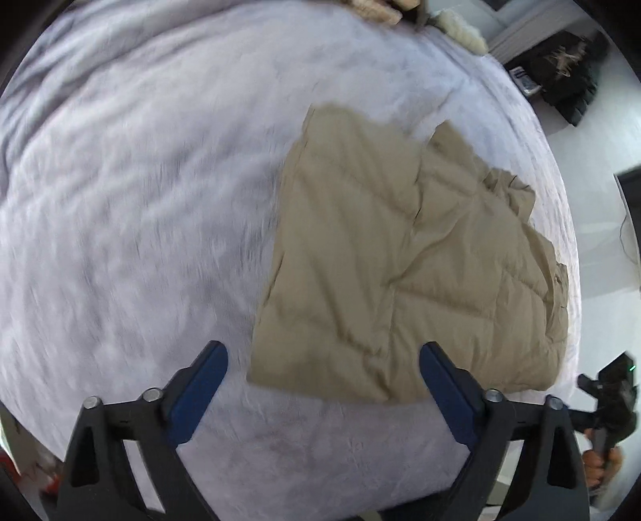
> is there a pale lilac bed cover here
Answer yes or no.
yes
